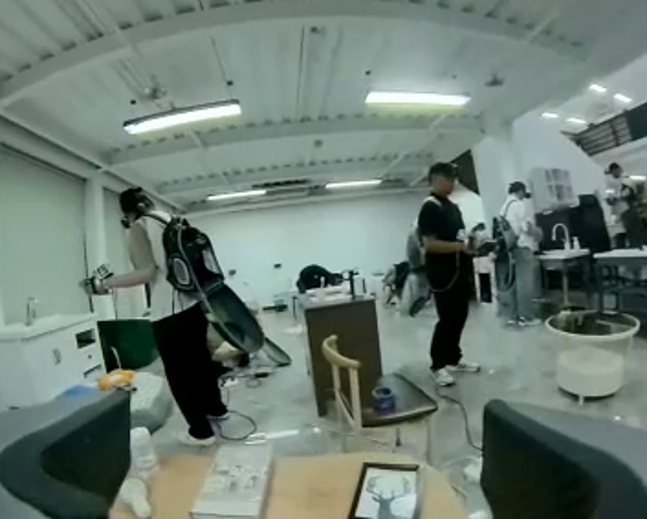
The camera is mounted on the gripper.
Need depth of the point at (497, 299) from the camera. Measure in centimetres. It's roughly 335.5 centimetres from the lens.
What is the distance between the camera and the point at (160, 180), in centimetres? It's 429.8 centimetres away.
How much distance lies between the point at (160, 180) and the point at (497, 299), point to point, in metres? Just about 5.556 metres.
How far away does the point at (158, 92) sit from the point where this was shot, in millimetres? Maybe 1796 millimetres.
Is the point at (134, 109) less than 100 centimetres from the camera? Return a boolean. False
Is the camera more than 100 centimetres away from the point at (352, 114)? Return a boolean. True
